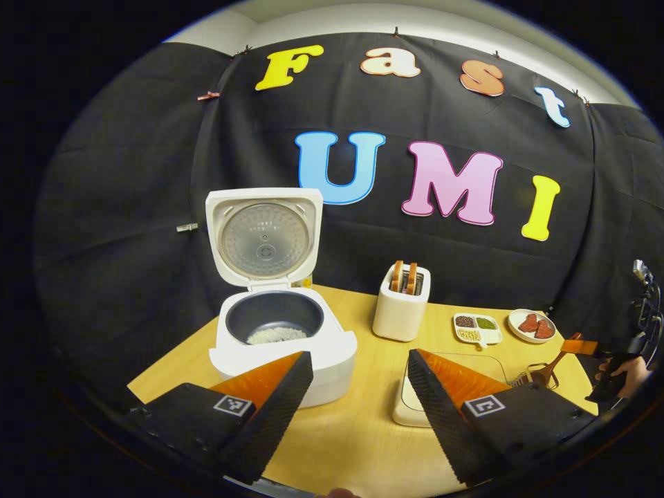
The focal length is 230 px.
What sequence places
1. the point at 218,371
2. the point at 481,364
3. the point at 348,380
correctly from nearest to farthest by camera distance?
the point at 218,371 → the point at 348,380 → the point at 481,364

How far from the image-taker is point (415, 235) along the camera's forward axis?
27.19 inches

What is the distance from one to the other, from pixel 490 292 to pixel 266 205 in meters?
0.80

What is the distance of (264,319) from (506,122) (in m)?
1.04

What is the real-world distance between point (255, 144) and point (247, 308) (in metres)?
0.69

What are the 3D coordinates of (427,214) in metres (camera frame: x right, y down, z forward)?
(0.309, -0.129, 0.664)

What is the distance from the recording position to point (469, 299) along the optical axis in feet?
2.23

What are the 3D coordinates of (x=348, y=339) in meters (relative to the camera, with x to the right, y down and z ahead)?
(0.022, 0.149, 0.294)

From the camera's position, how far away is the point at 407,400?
0.29 metres

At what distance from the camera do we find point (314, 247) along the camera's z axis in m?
0.50

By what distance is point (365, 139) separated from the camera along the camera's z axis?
0.66m

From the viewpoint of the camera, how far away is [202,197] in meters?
0.83

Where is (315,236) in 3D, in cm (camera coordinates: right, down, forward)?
(-3.7, -3.2, 48.1)

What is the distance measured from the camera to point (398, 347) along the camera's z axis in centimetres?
48.8

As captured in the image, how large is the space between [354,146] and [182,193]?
0.74m

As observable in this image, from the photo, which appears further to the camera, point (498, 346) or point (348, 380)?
point (498, 346)

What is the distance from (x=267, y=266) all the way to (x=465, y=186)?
651 millimetres

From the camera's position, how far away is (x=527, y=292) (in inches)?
23.36

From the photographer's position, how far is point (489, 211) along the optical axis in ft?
1.95

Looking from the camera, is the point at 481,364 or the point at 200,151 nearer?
the point at 481,364

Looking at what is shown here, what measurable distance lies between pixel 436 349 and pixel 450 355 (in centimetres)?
4.6

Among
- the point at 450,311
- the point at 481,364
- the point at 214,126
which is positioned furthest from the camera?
the point at 214,126

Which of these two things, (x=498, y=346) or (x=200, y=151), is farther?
(x=200, y=151)
